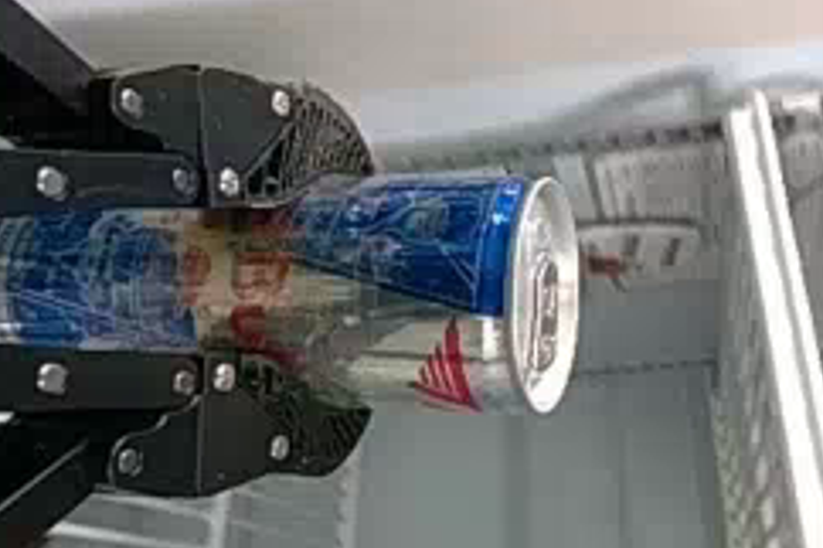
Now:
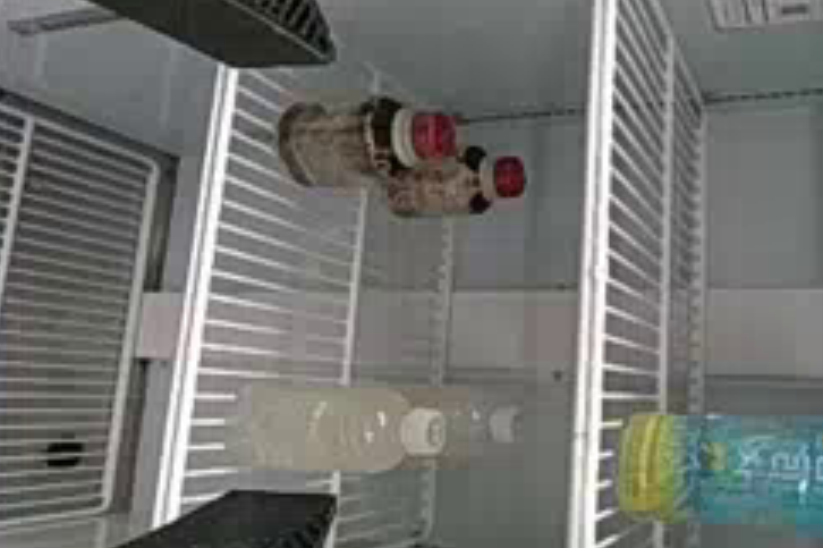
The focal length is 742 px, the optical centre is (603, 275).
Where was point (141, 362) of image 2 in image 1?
out of view
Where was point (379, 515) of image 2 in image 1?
out of view
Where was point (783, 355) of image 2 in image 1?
out of view
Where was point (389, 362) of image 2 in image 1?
out of view
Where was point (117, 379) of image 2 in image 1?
out of view
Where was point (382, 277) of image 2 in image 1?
out of view
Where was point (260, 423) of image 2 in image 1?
out of view
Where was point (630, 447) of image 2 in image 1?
out of view
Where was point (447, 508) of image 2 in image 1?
out of view
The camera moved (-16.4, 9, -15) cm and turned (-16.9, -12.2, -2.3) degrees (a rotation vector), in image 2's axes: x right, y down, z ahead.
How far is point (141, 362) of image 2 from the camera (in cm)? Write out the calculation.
Same point in image 1: out of view, so can't triangulate
Estimated depth ≈ 89.2 cm
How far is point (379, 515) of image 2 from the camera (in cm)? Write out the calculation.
Same point in image 1: out of view, so can't triangulate
Estimated depth ≈ 71.5 cm
